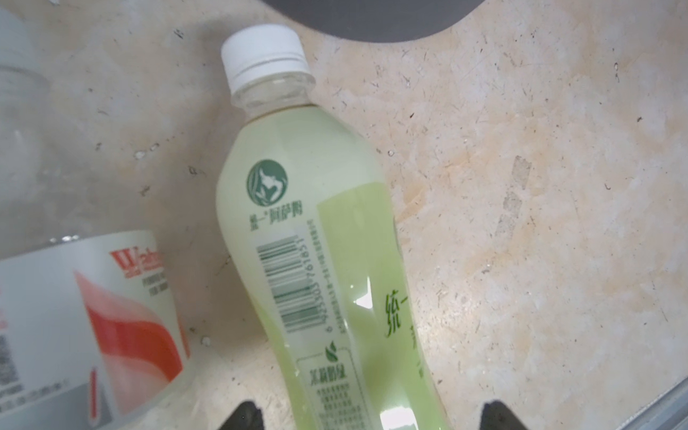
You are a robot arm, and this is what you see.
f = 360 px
Of the spot at pixel <25, 364> and the spot at pixel <76, 42>, the more remote from the camera is the spot at pixel <76, 42>.
As the crow flies, the spot at pixel <178, 203> to the spot at pixel <25, 364> is seven centimetres.
As for the spot at pixel <178, 203> and the spot at pixel <362, 231>, the farther away is the spot at pixel <178, 203>.
The depth at the spot at pixel <591, 13> is twenty-three centimetres.
The depth at the spot at pixel <561, 37> is twenty-two centimetres.
